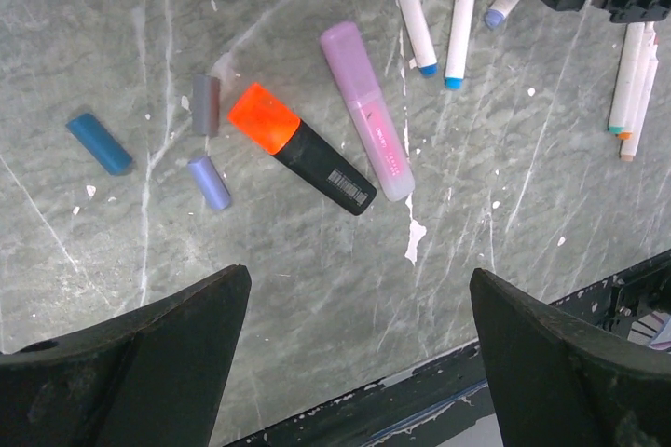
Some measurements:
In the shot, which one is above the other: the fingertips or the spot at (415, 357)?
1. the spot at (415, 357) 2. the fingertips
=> 2.
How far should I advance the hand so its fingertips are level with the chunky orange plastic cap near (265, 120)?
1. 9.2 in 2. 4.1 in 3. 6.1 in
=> 2.
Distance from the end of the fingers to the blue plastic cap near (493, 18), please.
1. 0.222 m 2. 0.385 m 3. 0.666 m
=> 1.
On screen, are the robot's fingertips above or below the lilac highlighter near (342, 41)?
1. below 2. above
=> 1.
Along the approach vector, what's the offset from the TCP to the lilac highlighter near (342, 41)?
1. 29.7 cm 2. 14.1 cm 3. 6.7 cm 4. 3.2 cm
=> 2.
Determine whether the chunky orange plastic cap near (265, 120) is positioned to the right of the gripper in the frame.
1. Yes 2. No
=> 2.
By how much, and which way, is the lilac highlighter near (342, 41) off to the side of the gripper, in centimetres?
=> 1.4 cm to the left
